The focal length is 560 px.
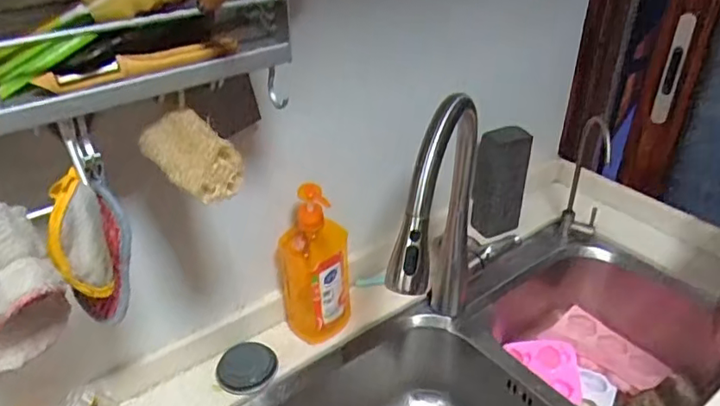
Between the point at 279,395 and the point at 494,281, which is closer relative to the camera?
the point at 279,395

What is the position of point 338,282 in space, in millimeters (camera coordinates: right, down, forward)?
(-31, 117, 819)

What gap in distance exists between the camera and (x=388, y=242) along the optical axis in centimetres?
108.5

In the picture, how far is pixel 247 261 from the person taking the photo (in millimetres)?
848

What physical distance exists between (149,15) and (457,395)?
0.805 meters

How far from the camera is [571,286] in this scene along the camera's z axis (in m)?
1.126

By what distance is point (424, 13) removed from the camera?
72.3 cm

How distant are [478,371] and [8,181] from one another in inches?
30.11

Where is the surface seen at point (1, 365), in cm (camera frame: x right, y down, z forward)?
(-30.5, 13.8, 47.7)

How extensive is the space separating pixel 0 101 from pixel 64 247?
0.121m

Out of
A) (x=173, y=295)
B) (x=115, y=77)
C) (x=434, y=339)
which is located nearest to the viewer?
(x=115, y=77)

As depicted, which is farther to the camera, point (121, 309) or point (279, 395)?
point (279, 395)

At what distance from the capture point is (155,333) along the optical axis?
784 millimetres

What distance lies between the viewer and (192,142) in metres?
0.491

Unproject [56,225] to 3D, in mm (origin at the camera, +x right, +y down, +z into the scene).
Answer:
(-245, 18, 453)

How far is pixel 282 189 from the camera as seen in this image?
0.818m

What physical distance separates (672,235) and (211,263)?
0.845 metres

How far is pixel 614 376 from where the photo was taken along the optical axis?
3.226ft

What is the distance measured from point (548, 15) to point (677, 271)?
534 millimetres

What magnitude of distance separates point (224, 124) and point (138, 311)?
11.74 inches

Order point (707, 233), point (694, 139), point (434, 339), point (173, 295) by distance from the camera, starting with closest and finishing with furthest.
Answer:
point (173, 295), point (434, 339), point (707, 233), point (694, 139)

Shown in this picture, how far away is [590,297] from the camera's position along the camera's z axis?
1.109 m
